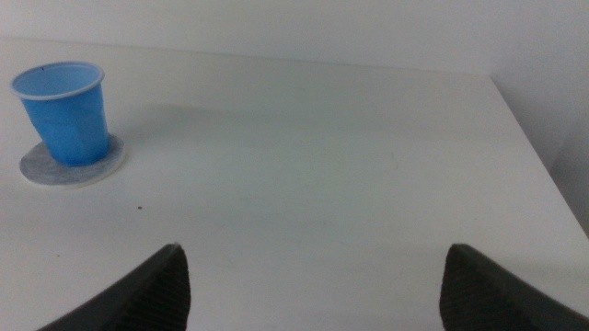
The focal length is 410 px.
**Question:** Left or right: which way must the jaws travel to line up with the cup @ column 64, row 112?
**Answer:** Left.

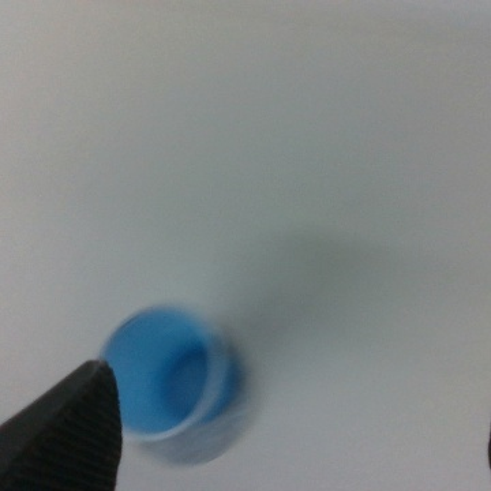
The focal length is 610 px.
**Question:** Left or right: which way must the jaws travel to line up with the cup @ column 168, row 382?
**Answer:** Left.

